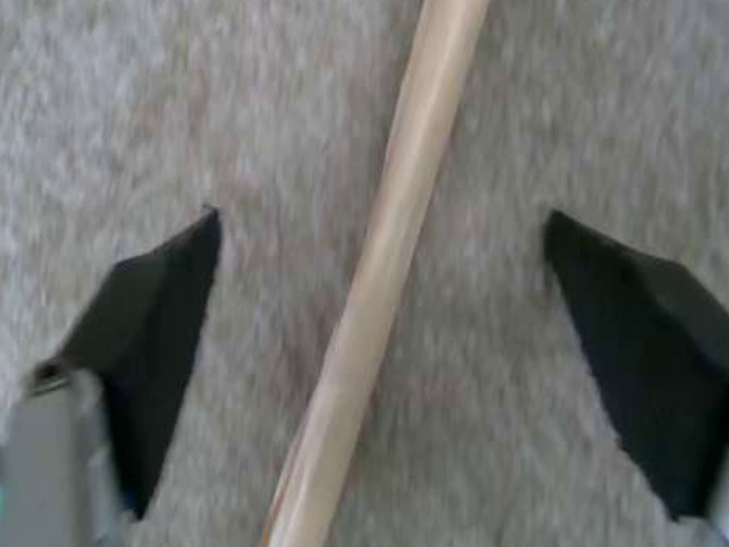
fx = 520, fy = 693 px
Input: Estimate the true distance between the wooden stick at [408, 173] and point [447, 197]. (Unit: centimeters)
Output: Around 1.5 centimetres
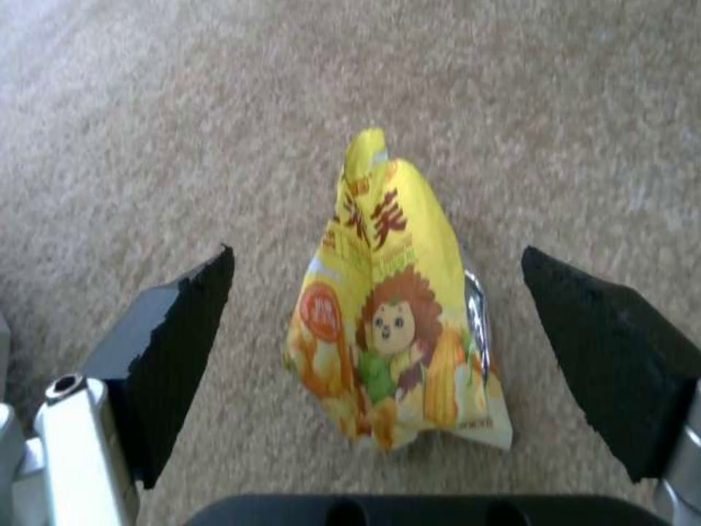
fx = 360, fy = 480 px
Input: Estimate the true distance between point [190, 244] and point [669, 355]. (Unit: centimeters)
Output: Around 22.6 centimetres
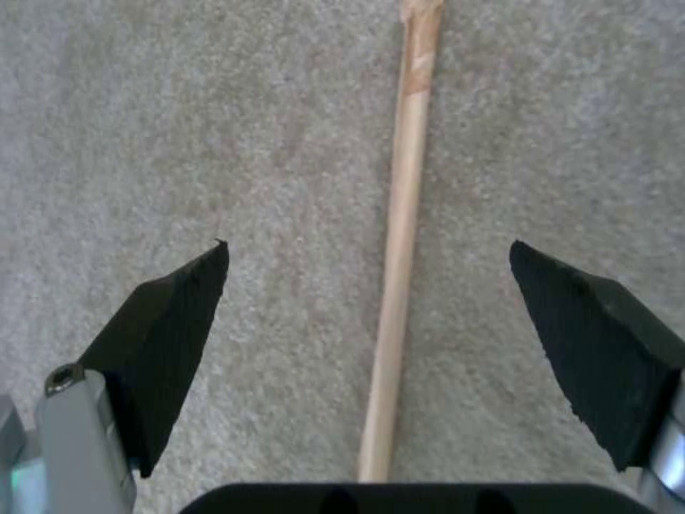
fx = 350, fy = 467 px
Input: Estimate the true distance between point [626, 385] and point [233, 243]. (Unit: centimeters)
Output: Around 18.2 centimetres
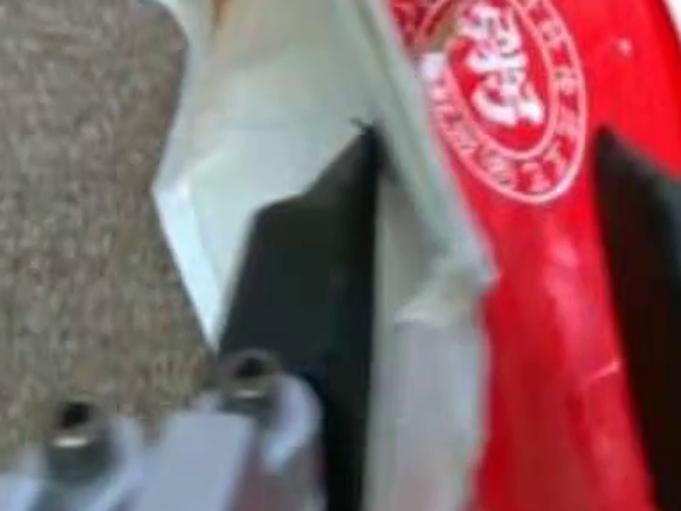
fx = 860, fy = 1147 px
Input: Estimate the true distance between point [316, 382] and point [596, 199]. (Unit: centimeters)
Output: Around 6.5 centimetres
